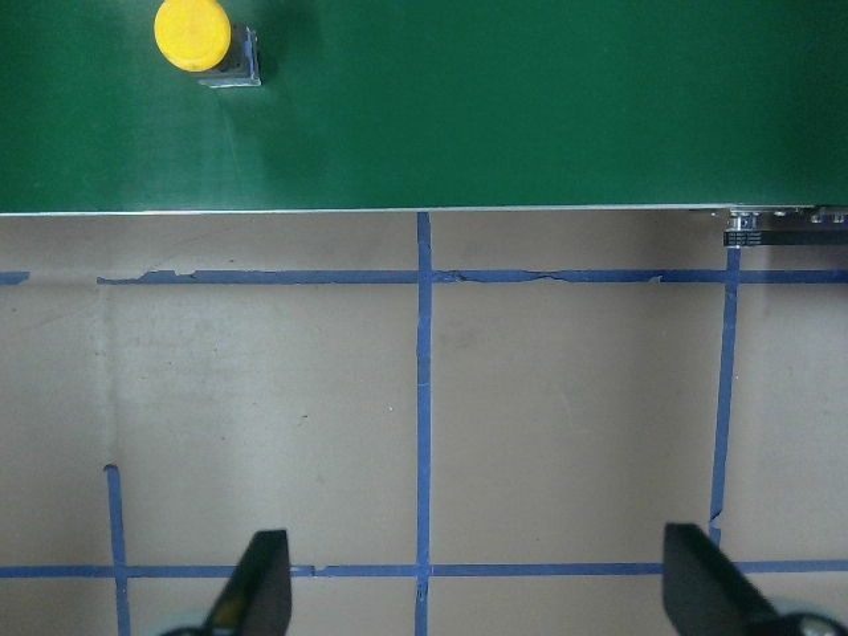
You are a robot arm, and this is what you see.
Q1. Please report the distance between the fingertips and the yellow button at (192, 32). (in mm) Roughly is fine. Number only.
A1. 297

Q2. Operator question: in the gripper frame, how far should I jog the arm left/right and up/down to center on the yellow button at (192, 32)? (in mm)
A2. left by 135; up by 189

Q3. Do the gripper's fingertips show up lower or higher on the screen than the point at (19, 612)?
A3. higher

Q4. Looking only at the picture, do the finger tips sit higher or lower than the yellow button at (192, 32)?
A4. lower

